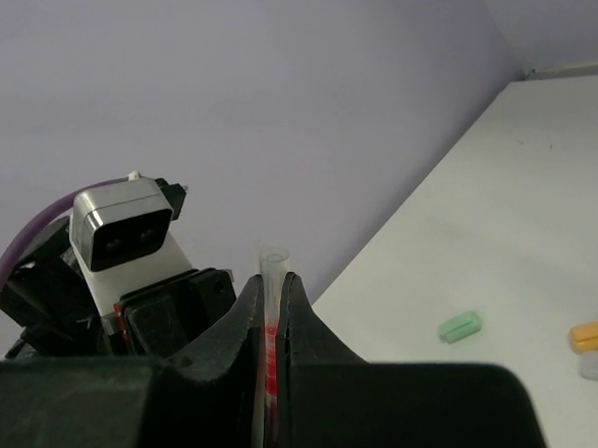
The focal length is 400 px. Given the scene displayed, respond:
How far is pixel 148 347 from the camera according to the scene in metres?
0.194

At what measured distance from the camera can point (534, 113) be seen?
0.619m

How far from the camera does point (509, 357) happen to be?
400 millimetres

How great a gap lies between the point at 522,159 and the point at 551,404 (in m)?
0.350

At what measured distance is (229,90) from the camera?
60.4 centimetres

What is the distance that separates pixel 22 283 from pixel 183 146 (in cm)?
39.2

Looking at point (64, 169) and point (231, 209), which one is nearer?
point (64, 169)

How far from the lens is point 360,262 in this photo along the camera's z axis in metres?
0.685

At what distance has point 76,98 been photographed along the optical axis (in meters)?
0.537

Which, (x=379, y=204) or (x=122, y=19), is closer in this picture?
(x=122, y=19)

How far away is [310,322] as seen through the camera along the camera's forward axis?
0.098 m

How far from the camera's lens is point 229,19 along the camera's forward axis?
1.899 ft

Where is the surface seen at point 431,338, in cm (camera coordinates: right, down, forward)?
(15.9, 13.8, 48.1)

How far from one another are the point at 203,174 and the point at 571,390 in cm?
52.3

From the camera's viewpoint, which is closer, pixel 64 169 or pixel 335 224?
pixel 64 169

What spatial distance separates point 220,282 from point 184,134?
1.403ft

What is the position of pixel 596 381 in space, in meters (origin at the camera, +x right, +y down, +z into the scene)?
(0.251, 0.133, 0.337)

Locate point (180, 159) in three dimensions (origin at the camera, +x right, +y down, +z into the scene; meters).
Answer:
(-0.179, -0.098, 0.607)

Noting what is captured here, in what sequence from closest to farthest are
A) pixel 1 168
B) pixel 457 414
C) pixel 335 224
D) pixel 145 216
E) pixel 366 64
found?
pixel 457 414 → pixel 145 216 → pixel 1 168 → pixel 366 64 → pixel 335 224

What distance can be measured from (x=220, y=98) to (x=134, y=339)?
18.66 inches

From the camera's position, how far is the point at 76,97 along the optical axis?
0.537 meters

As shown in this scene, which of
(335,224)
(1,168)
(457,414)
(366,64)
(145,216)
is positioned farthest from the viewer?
(335,224)

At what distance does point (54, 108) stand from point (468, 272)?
1.911 ft
